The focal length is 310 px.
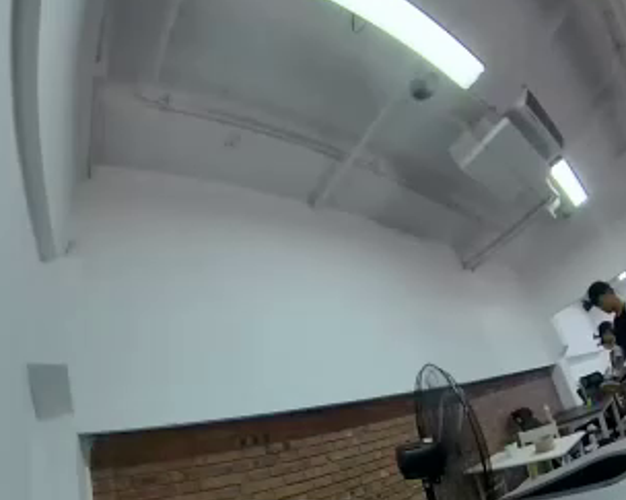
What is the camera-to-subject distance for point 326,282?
214.6cm

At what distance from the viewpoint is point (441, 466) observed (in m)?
1.012

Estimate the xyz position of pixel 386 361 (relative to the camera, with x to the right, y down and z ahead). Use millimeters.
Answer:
(510, 727, 1985)

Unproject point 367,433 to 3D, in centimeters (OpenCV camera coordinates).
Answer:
(37.7, 112.8, 171.2)

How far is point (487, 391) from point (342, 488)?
201.8cm

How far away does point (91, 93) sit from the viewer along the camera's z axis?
1.571 metres

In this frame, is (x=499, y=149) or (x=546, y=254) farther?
(x=546, y=254)

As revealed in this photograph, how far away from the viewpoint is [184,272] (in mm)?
1602

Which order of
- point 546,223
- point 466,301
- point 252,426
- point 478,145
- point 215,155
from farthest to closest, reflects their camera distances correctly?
point 546,223, point 466,301, point 478,145, point 215,155, point 252,426

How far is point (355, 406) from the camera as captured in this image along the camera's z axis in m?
1.797

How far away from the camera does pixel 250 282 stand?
1793 mm

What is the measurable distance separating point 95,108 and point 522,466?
3689 millimetres

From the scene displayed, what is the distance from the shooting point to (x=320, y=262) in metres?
2.259

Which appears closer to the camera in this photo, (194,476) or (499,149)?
(194,476)

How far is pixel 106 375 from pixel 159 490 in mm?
576

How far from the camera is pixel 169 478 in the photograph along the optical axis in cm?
101.4

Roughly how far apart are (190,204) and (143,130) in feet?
1.983

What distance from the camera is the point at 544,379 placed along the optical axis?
366.7 centimetres

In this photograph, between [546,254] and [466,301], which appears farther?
[546,254]

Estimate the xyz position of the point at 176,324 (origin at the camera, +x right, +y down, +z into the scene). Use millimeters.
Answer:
(-665, 336, 1382)

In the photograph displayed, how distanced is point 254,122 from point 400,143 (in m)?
1.225

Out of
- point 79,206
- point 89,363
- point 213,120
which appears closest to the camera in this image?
point 89,363

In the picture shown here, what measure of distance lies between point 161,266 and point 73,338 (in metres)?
0.679
